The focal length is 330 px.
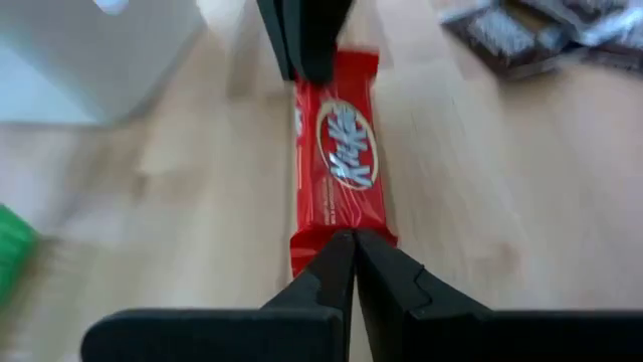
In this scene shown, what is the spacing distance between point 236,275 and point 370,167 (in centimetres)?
6.8

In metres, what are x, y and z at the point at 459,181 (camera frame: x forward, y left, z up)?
(0.129, -0.054, 0.001)

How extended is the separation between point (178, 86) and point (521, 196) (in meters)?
0.203

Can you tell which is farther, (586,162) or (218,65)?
(218,65)

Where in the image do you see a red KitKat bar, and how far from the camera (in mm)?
(337, 166), 113 mm

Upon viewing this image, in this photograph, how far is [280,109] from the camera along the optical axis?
177mm

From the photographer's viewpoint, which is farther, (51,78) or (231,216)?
(51,78)

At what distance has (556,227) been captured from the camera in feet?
0.366

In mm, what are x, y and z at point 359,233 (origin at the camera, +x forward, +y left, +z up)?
(99, -11, -15)

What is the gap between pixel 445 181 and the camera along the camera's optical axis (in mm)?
131

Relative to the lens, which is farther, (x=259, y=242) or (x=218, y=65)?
(x=218, y=65)

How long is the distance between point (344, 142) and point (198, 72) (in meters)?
0.145

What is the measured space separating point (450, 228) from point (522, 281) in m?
0.028

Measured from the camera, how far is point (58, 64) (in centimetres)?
16.2

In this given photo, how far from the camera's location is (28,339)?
0.440 ft

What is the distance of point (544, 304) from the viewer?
0.100m

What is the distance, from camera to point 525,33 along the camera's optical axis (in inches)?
6.12

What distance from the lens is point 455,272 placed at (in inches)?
4.38
